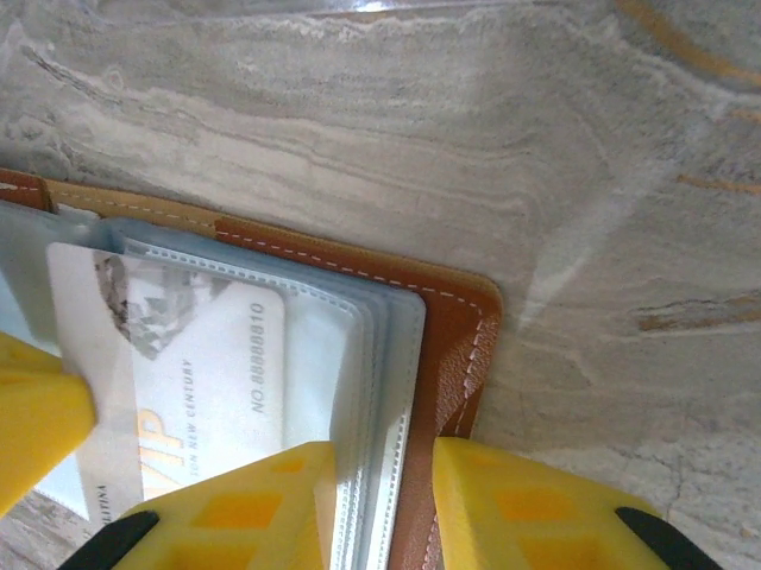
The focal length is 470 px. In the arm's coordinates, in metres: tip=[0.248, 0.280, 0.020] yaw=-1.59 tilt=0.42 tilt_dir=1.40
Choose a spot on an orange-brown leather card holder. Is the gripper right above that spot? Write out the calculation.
Orange-brown leather card holder: pixel (464, 302)
Going straight down, the gripper lands at: (390, 456)
Error right in the image ≈ 0.012 m
Error up in the image ≈ 0.034 m
Image right, in the arm's axes = (cos(yaw), sin(yaw)) = (cos(-1.59), sin(-1.59)) = (-0.019, -1.000)
Image up, in the arm's axes = (-sin(yaw), cos(yaw)) = (1.000, -0.019)
Move = error right × image right + error up × image up = 0.012 × (-0.019, -1.000) + 0.034 × (1.000, -0.019) = (0.034, -0.013) m
Goal = tip + move = (0.248, 0.280) + (0.034, -0.013) = (0.282, 0.267) m
Length of the move = √(0.034² + (-0.013)²) = 0.036 m
Lined up (within 0.02 m)? 0.036 ≥ 0.02, so no
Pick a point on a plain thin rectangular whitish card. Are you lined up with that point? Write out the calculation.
Plain thin rectangular whitish card: pixel (175, 347)
Going straight down, the gripper lands at: (390, 456)
Error right in the image ≈ -0.048 m
Error up in the image ≈ 0.018 m
Image right, in the arm's axes = (cos(yaw), sin(yaw)) = (cos(-1.59), sin(-1.59)) = (-0.019, -1.000)
Image up, in the arm's axes = (-sin(yaw), cos(yaw)) = (1.000, -0.019)
Move = error right × image right + error up × image up = -0.048 × (-0.019, -1.000) + 0.018 × (1.000, -0.019) = (0.019, 0.048) m
Goal = tip + move = (0.248, 0.280) + (0.019, 0.048) = (0.267, 0.328) m
Length of the move = √(0.019² + 0.048²) = 0.052 m
Lined up (within 0.02 m)? 0.052 ≥ 0.02, so no
